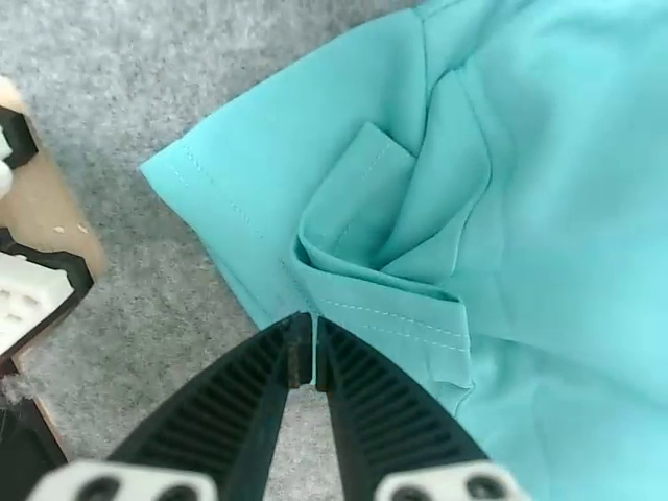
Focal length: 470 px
1. Tell me the distance between point (328, 80) and point (181, 115). Give it in centimeters.
5.0
2. Which one is deeper in the image, point (201, 228) or point (385, 392)?
point (201, 228)
3. What is the distance between point (201, 422) and point (596, 159), measured point to point, in centimeters?
13.5
